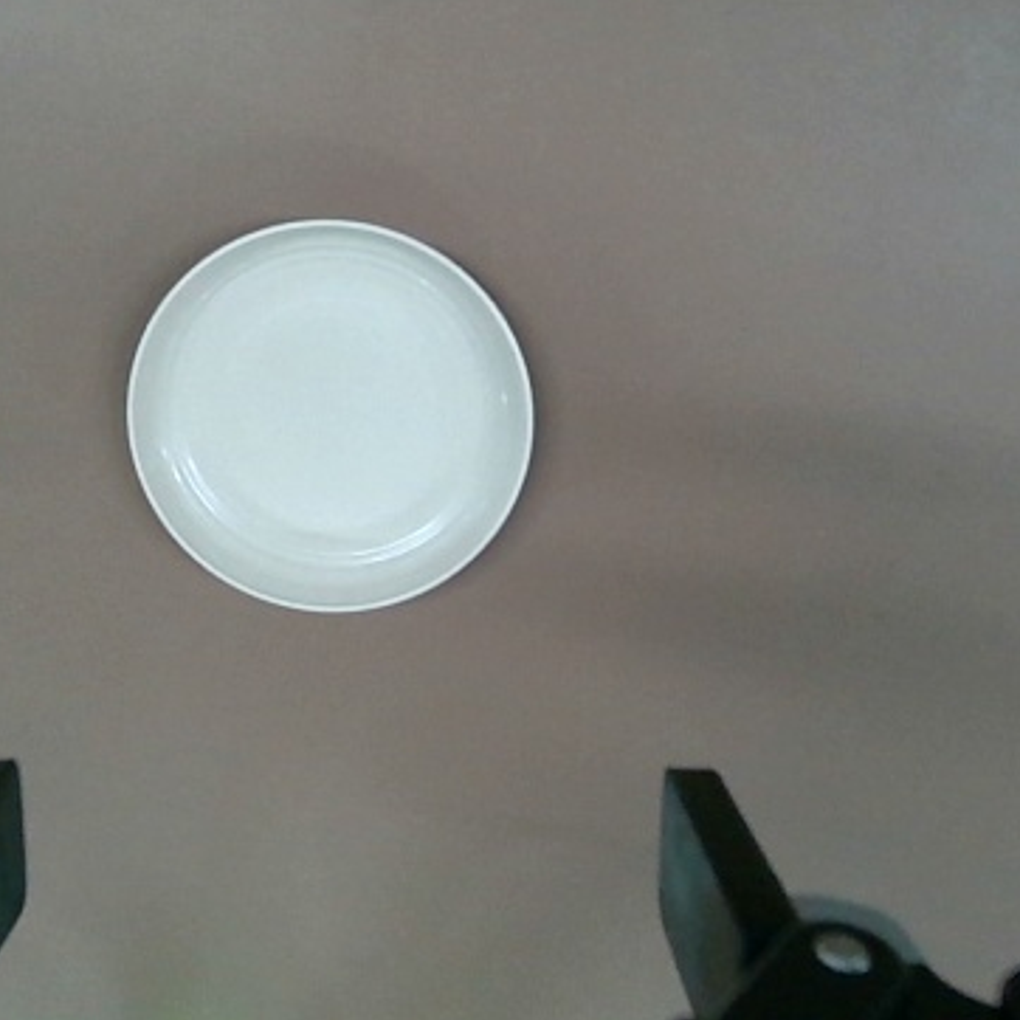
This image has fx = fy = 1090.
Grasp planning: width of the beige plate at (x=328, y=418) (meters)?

0.20 meters.

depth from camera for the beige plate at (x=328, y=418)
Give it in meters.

0.55 meters.

